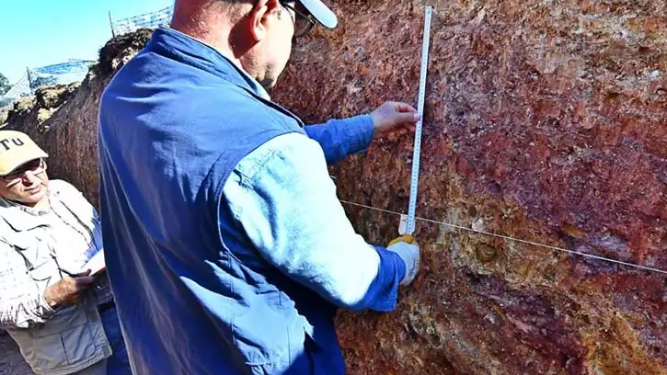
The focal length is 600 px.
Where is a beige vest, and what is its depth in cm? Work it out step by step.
Position in the image: (69, 323)
Edges: (49, 181), (73, 371)
Size in pixels = √((73 - 49)² + (371 - 181)²) = 192 px
Actual size ≈ 53.3 cm
Depth = focal length · actual size / size in pixels = 600 · 53.3 / 192 = 166.6 cm
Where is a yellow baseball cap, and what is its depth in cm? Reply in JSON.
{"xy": [4, 153], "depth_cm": 160.7}
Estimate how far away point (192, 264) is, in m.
0.865
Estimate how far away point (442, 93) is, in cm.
136.1
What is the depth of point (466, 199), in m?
1.302
